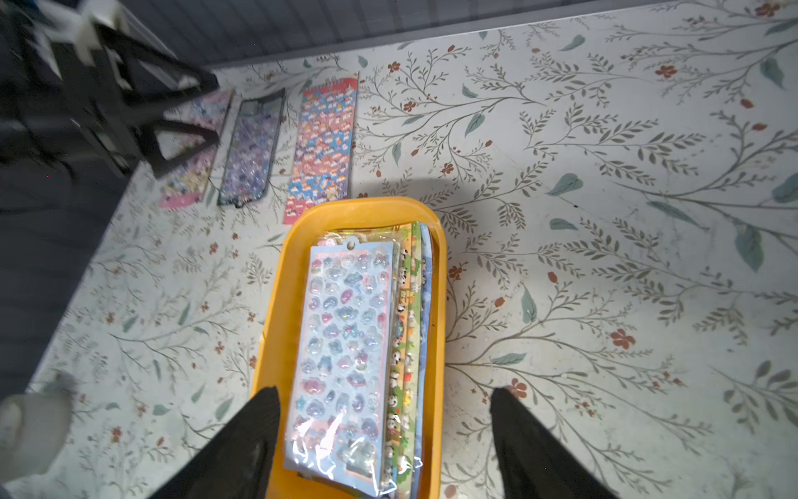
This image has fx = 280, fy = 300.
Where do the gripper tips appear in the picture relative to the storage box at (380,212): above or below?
below
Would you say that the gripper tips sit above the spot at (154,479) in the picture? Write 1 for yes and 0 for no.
1
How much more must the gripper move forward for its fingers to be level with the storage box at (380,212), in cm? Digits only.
18.7
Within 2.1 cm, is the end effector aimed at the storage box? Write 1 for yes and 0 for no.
1
